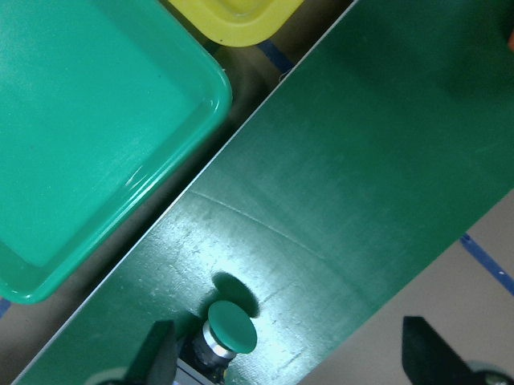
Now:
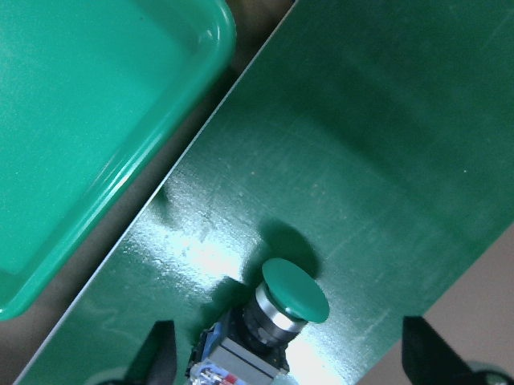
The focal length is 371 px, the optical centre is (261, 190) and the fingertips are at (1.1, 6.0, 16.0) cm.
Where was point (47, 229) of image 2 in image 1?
[70, 233]
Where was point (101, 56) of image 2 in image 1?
[124, 101]
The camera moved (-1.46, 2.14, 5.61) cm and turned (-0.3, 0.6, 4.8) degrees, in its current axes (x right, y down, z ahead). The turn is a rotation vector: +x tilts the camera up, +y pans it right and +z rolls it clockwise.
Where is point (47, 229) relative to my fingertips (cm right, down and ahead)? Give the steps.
In image 1: (70, 233)
Lens distortion: small
With the camera's turn undone = (70, 233) rotated by (0.3, -0.6, -4.8) degrees = (69, 247)
Parallax in x = 69 - 47 = 22 px
Pixels from centre = 69 - 261 = -192 px
Depth = (focal length * move right - pixels from centre * move ahead) / parallax = (371 * (-1.46) - (-192) * 5.61) / 22 = (-541.66 - (-1077.12)) / 22 = 535.46 / 22 = 24.3 cm
Right of the camera = (x - centre x) * depth / focal length = (47 - 261) * 24.3 / 371 = -14.0 cm
Down from the camera = (y - centre y) * depth / focal length = (229 - 190) * 24.3 / 371 = 2.6 cm
From the fingertips = (right, down, depth) - fingertips = (-14.0, 2.6, 24.3) - (1.1, 6.0, 16.0) = (-15.1, -3.4, 8.3) cm
Between the fingers? no
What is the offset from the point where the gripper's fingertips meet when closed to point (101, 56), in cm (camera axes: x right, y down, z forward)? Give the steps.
In image 1: (124, 101)
Lens distortion: small
With the camera's turn undone = (124, 101) rotated by (0.3, -0.6, -4.8) degrees = (112, 111)
Parallax in y = 111 - 56 = 55 px
Pixels from centre = 111 - 190 = -79 px
Depth = (focal length * move down - pixels from centre * move ahead) / parallax = (371 * 2.14 - (-79) * 5.61) / 55 = (793.94 - (-443.19)) / 55 = 1237.13 / 55 = 22.5 cm
Right of the camera = (x - centre x) * depth / focal length = (101 - 261) * 22.5 / 371 = -9.7 cm
Down from the camera = (y - centre y) * depth / focal length = (56 - 190) * 22.5 / 371 = -8.1 cm
From the fingertips = (right, down, depth) - fingertips = (-9.7, -8.1, 22.5) - (1.1, 6.0, 16.0) = (-10.8, -14.1, 6.5) cm
Between the fingers? no
